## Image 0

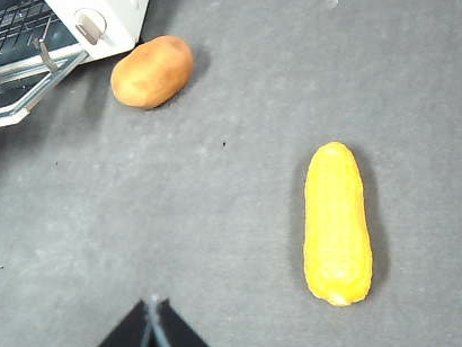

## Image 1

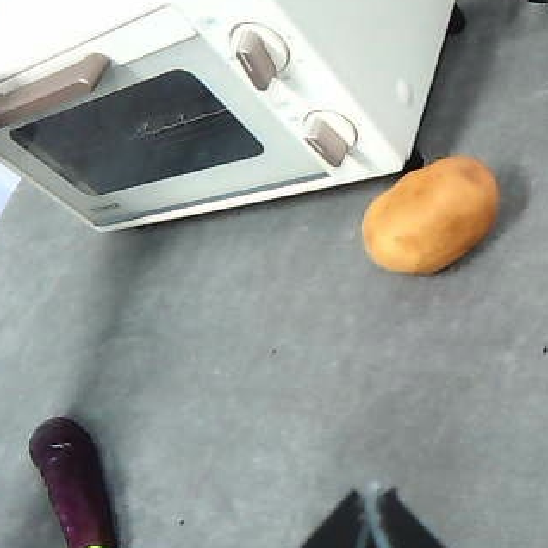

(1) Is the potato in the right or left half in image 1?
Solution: right
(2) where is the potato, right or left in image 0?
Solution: left
